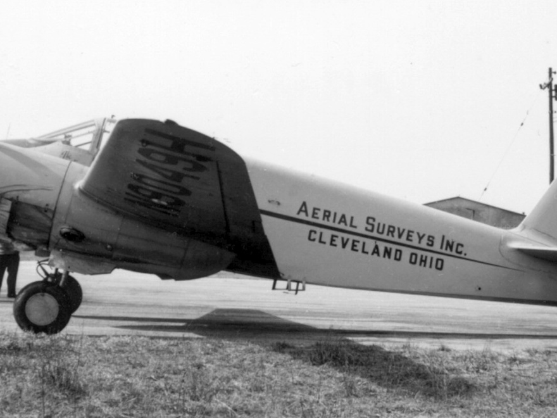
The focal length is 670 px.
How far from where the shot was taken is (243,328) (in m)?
9.75

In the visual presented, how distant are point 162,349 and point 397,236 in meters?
4.09

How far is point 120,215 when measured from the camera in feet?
28.6

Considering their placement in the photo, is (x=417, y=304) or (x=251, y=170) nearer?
(x=251, y=170)

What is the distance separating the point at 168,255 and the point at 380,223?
304cm

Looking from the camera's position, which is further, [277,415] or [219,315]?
[219,315]

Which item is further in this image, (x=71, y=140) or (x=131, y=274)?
(x=131, y=274)

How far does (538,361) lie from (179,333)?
4397 millimetres

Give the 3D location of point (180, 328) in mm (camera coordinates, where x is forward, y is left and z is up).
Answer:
(9491, 1366, -1661)

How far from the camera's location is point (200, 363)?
21.0ft

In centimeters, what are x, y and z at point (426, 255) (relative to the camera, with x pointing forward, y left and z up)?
(979, -216, -68)

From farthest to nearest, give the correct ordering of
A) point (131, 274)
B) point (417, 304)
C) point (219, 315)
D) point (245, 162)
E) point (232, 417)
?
point (131, 274) > point (417, 304) > point (219, 315) > point (245, 162) > point (232, 417)

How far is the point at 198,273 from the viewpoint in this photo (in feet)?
30.4

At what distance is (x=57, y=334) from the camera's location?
26.5 feet

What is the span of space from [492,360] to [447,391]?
5.61 ft

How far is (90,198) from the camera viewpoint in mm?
8609

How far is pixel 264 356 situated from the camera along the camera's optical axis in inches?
273

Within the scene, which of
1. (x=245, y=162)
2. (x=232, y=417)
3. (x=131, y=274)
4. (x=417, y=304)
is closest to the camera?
(x=232, y=417)

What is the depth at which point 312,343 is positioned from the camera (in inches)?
319

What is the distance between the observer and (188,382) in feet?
18.4

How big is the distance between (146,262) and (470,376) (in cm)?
457

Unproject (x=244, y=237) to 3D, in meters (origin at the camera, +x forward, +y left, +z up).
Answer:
(9.12, 0.47, -0.38)

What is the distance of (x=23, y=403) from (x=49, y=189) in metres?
4.46
